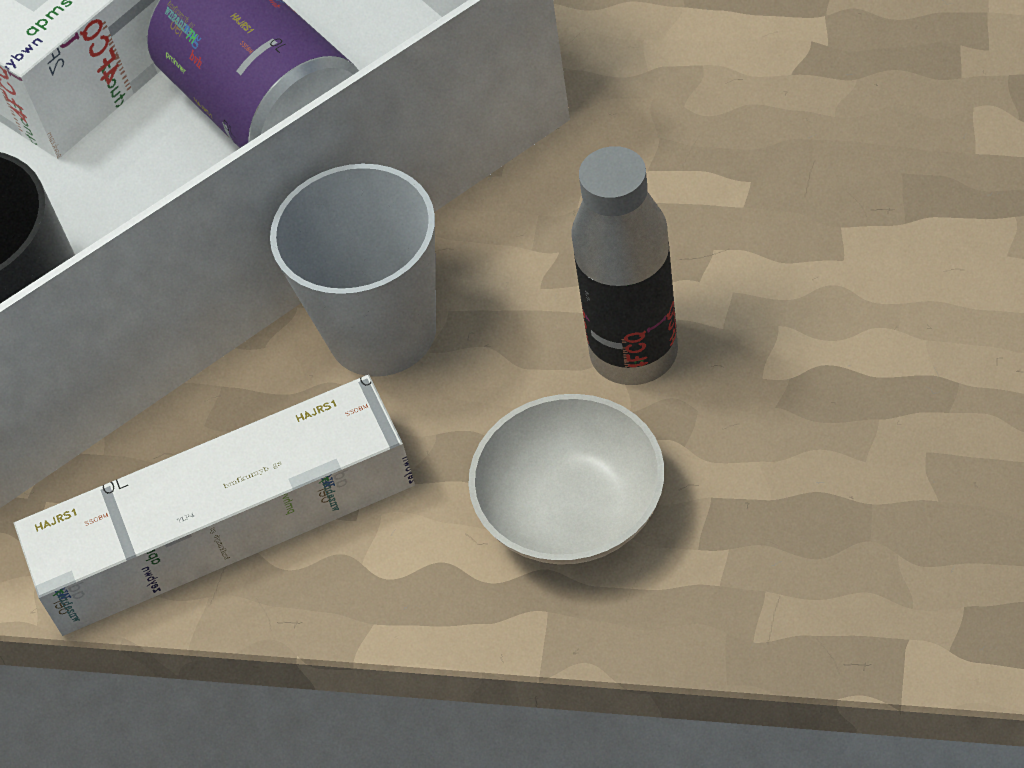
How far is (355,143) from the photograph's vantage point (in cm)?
101.2

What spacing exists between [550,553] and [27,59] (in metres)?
0.40

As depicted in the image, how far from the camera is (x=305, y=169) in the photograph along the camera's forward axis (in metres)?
1.00

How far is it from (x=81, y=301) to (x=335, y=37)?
28.3 centimetres

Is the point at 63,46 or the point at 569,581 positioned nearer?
the point at 569,581

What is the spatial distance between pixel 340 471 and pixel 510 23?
0.814 feet

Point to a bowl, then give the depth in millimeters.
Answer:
(566,478), 977 millimeters

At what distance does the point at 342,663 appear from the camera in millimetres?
940

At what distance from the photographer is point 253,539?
96.8cm

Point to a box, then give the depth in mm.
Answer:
(213, 505), 951 mm

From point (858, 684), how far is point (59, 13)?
558mm

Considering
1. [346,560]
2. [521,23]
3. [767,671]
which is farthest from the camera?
[521,23]

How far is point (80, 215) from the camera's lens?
111.3 centimetres

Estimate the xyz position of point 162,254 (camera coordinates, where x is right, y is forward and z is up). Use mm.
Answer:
(-166, 972, 62)

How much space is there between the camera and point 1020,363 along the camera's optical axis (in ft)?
3.25

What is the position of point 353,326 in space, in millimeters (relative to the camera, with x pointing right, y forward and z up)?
(-76, 984, 28)

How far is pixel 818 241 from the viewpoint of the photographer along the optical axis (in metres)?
1.05

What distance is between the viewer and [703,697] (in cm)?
91.2

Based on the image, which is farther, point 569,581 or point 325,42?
point 325,42
